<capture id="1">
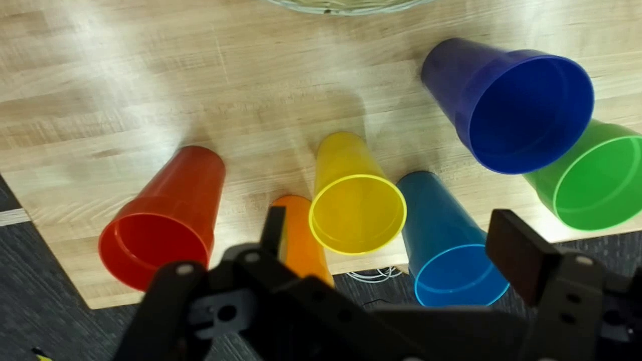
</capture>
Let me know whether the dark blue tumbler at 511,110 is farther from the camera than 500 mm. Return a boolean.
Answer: false
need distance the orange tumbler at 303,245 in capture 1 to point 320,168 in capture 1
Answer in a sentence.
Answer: The Euclidean distance from the orange tumbler at 303,245 in capture 1 to point 320,168 in capture 1 measures 79 mm.
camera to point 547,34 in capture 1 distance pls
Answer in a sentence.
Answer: Point 547,34 in capture 1 has a depth from the camera of 379 mm.
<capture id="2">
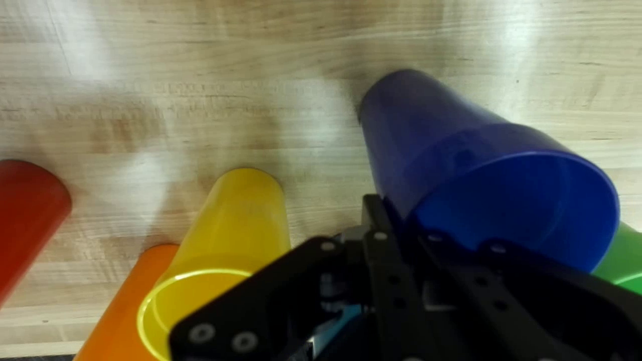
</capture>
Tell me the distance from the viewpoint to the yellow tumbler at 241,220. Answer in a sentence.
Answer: From where the picture was taken, the yellow tumbler at 241,220 is about 216 mm away.
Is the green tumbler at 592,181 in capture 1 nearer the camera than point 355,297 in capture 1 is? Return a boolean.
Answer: true
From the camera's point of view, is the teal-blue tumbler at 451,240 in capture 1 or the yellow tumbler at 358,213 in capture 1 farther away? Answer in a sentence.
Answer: Seen from the camera, of the yellow tumbler at 358,213 in capture 1 and the teal-blue tumbler at 451,240 in capture 1 the further one is the yellow tumbler.
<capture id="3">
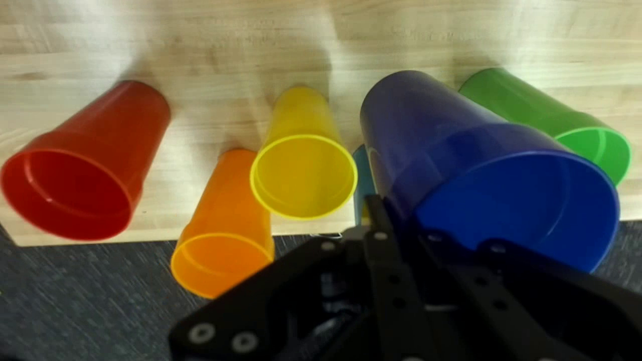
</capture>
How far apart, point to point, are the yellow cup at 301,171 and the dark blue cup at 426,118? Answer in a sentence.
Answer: distance from the yellow cup at 301,171 to the dark blue cup at 426,118 is roughly 199 mm
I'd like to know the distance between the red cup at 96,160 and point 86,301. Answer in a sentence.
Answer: The estimated distance from point 86,301 to the red cup at 96,160 is 2317 mm.
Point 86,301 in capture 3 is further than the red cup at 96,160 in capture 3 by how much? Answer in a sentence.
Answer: Measured from the camera, point 86,301 in capture 3 sits behind the red cup at 96,160 in capture 3 by 1855 mm.
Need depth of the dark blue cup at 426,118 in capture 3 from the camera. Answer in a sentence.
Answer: The camera sees the dark blue cup at 426,118 in capture 3 at a depth of 173 mm.
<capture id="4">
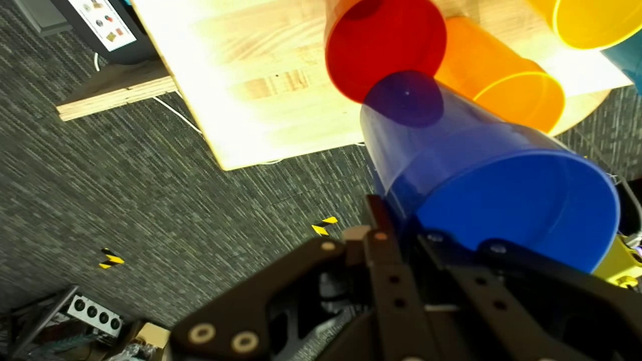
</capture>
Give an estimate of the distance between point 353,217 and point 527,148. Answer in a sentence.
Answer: Point 527,148 lies at a distance from point 353,217 of about 2029 mm.
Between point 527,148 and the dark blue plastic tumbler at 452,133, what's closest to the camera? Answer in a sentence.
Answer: Measured from the camera, the closer of point 527,148 and the dark blue plastic tumbler at 452,133 is point 527,148.
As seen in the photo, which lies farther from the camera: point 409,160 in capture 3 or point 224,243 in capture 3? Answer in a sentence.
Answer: Of point 409,160 in capture 3 and point 224,243 in capture 3, the camera is farther from point 224,243 in capture 3.
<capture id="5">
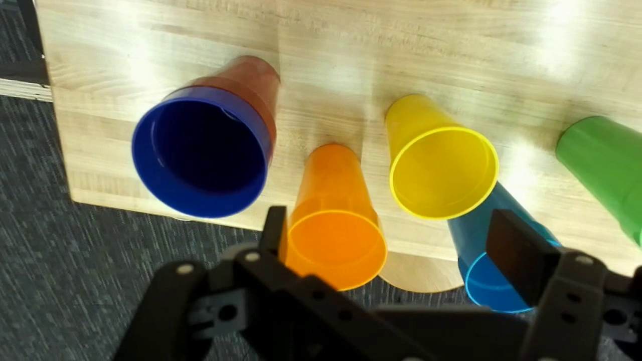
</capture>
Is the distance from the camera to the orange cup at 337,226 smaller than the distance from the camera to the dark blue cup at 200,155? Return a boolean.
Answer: false
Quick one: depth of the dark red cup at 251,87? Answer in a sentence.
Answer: The distance from the camera to the dark red cup at 251,87 comes out to 271 mm.
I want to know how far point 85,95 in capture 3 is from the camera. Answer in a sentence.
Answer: Point 85,95 in capture 3 has a depth from the camera of 376 mm.
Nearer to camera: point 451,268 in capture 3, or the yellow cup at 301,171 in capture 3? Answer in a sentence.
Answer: Between the yellow cup at 301,171 in capture 3 and point 451,268 in capture 3, the nearer to the camera turns out to be point 451,268 in capture 3.
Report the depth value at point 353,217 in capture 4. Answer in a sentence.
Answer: Point 353,217 in capture 4 sits 2141 mm from the camera.
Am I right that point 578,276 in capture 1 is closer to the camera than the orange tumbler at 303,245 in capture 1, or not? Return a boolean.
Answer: true
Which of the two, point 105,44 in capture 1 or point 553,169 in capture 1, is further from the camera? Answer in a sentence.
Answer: Out of point 105,44 in capture 1 and point 553,169 in capture 1, the one further from the camera is point 105,44 in capture 1.
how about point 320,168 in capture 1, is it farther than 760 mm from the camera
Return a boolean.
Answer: false
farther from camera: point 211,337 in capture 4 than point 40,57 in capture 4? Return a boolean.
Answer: false
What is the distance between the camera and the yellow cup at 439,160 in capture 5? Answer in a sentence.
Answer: The estimated depth of the yellow cup at 439,160 in capture 5 from the camera is 369 mm.
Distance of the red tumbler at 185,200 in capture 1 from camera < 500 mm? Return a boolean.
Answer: true
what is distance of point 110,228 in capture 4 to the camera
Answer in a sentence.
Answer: The camera is separated from point 110,228 in capture 4 by 2079 mm.
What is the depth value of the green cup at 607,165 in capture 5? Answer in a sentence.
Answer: The camera is separated from the green cup at 607,165 in capture 5 by 342 mm.
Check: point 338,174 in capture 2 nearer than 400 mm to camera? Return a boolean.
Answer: true
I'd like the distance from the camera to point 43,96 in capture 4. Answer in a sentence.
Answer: Along the camera's viewing axis, point 43,96 in capture 4 is 1505 mm out.
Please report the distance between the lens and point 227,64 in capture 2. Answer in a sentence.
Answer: The distance from the camera to point 227,64 in capture 2 comes out to 250 mm.
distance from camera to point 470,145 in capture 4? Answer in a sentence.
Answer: Along the camera's viewing axis, point 470,145 in capture 4 is 138 mm out.
